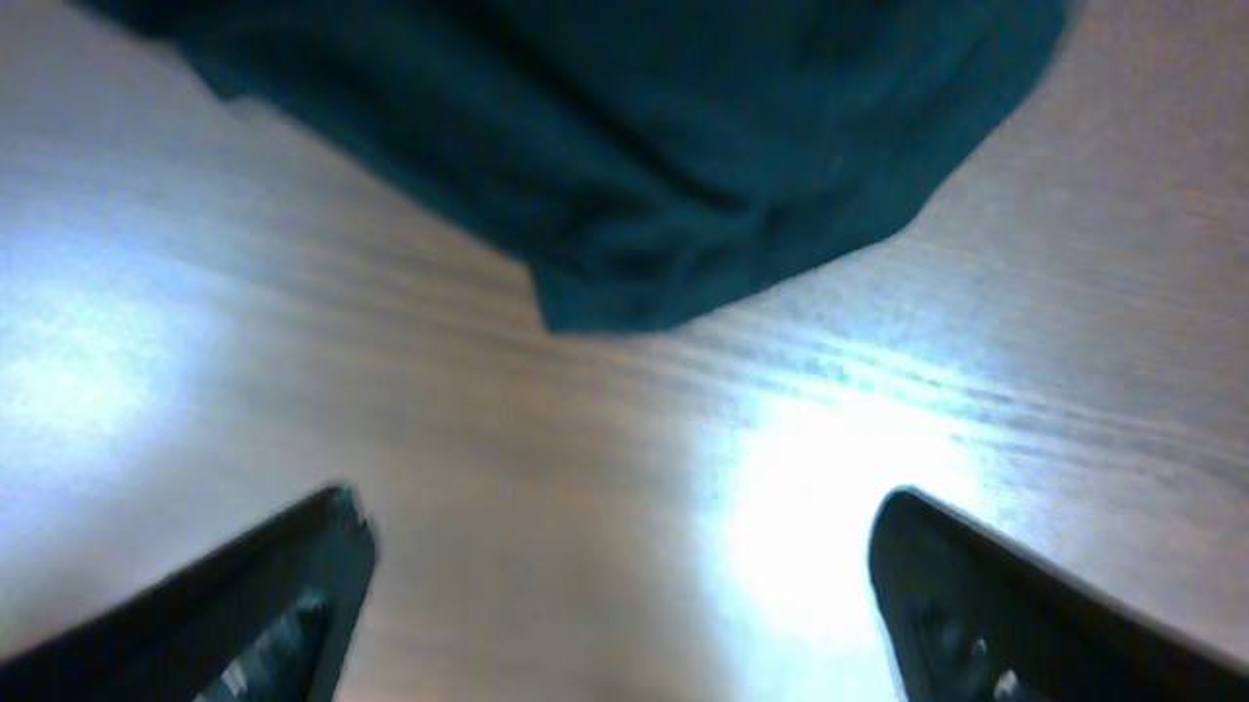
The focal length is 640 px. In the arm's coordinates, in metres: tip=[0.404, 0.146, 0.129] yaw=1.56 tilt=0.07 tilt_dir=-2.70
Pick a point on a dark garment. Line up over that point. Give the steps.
Dark garment: at (678, 145)
Going straight down, the gripper lands at: (633, 308)
Error right in the picture ~ 0.013 m
Error up in the picture ~ 0.055 m
Picture right, in the arm's axes = (cos(yaw), sin(yaw)) = (cos(1.56), sin(1.56)) = (0.011, 1.000)
Picture up, in the arm's axes = (-sin(yaw), cos(yaw)) = (-1.000, 0.011)
Move = error right * picture right + error up * picture up = 0.013 * (0.011, 1.000) + 0.055 * (-1.000, 0.011) = (-0.055, 0.014) m
New position = tip + move = (0.404, 0.146) + (-0.055, 0.014) = (0.349, 0.160) m
Length of the move = sqrt((-0.055)**2 + 0.014**2) = 0.057 m
Lined up already (within 0.02 m)? 0.057 >= 0.02, so no
